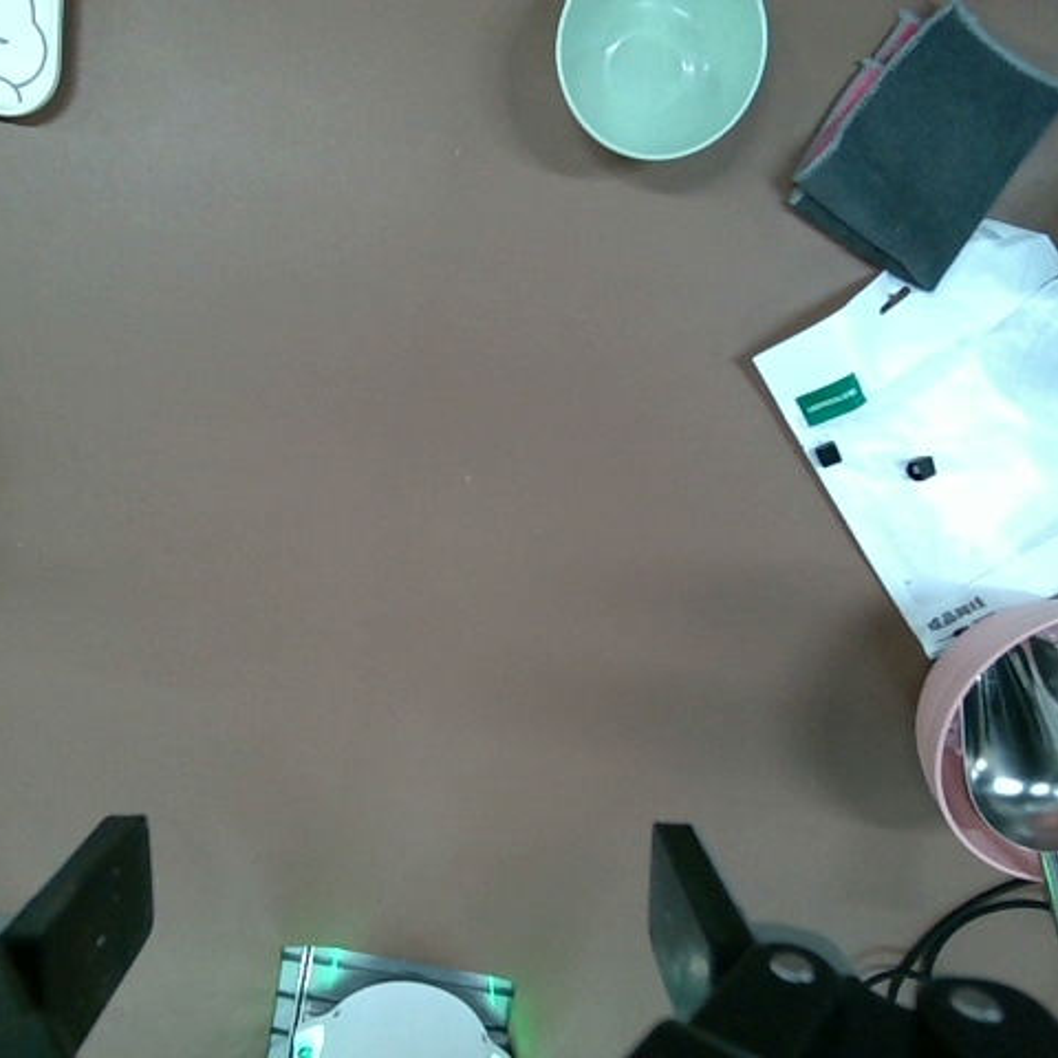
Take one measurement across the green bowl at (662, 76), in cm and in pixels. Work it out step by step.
Real size ~ 11.6 cm
Edge pixels: (560, 80), (759, 80)
Size in the image = 759 - 560 = 199 px
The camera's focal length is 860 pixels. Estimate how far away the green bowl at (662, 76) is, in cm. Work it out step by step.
Depth = focal length * real size / size in the image = 860 * 11.6 / 199 = 50.1 cm
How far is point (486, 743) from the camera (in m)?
0.65
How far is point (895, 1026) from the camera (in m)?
0.10
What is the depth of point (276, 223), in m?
0.56
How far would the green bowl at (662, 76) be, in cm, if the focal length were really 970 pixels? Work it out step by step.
Depth = focal length * real size / size in the image = 970 * 11.6 / 199 = 56.5 cm
